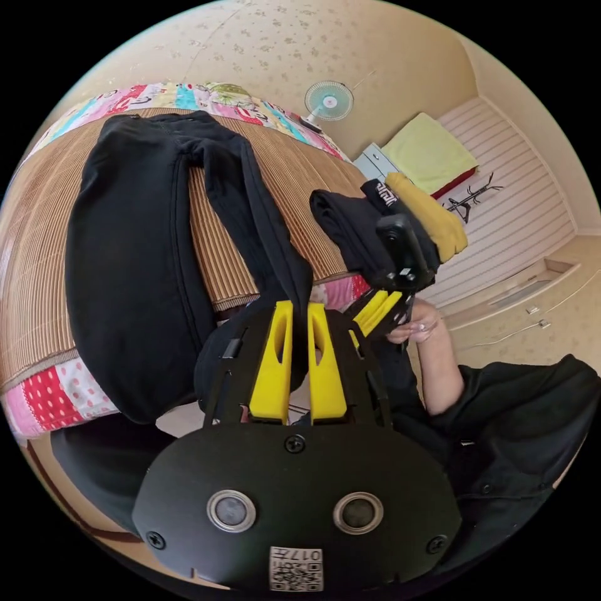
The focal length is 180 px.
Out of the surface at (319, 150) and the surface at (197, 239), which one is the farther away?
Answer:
the surface at (319, 150)
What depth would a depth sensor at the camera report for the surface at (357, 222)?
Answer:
60.0 cm
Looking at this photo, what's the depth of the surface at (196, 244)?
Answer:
28.2 cm
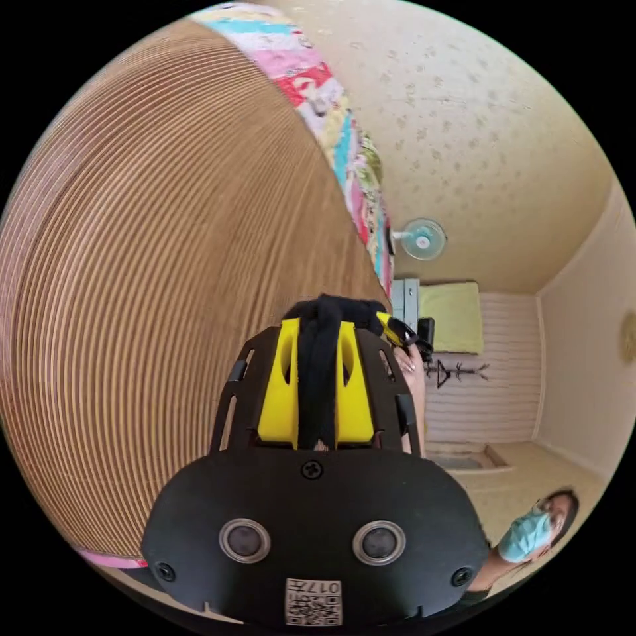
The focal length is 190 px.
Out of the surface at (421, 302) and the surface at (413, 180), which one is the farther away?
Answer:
the surface at (421, 302)
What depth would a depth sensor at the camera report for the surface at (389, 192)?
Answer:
160.0 cm
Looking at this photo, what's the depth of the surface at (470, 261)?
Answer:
227.6 cm
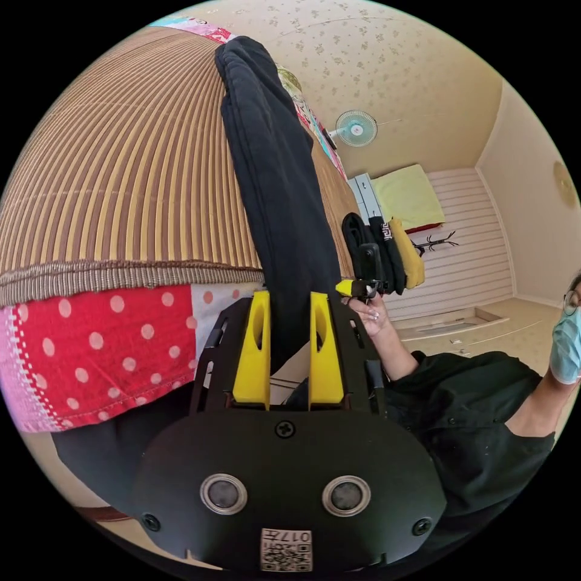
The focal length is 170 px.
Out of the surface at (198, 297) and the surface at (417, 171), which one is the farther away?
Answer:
the surface at (417, 171)
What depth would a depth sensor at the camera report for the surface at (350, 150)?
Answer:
207.6 cm
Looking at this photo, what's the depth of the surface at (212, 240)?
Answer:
16.4 cm
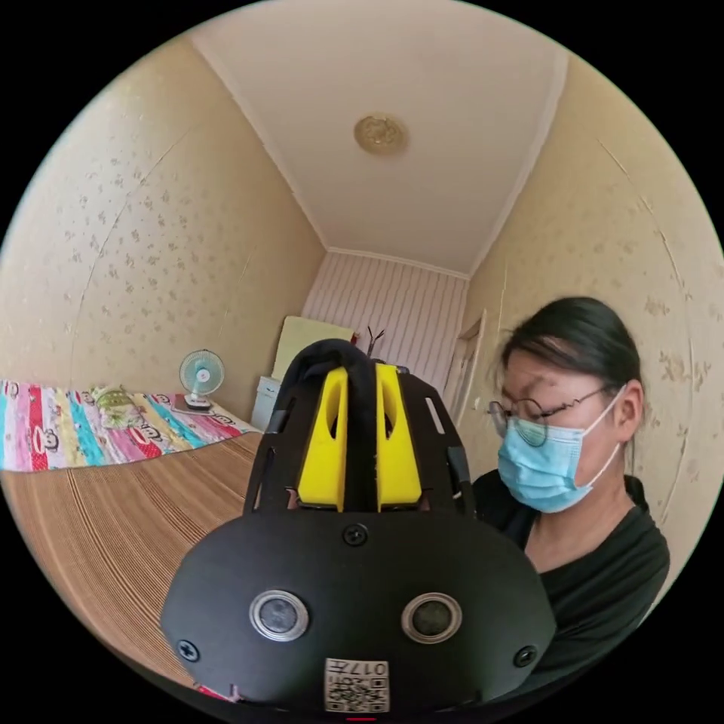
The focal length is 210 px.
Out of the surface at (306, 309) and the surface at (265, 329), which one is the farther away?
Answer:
the surface at (306, 309)
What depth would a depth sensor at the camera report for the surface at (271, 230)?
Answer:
264.4 cm
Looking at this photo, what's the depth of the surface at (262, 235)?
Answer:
250.6 cm
